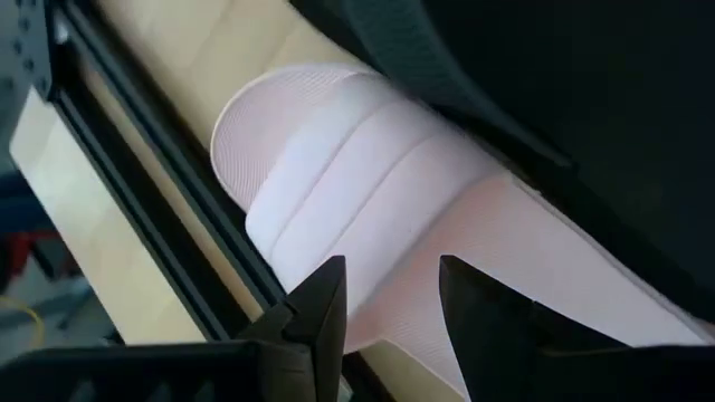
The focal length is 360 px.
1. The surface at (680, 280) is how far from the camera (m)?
0.13 meters
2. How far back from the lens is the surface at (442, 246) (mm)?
142 millimeters
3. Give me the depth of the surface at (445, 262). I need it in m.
0.10 meters
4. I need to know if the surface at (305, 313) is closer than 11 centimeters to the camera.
yes
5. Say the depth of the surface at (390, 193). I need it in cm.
13 centimeters
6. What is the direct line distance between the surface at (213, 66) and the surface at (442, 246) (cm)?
17 centimeters
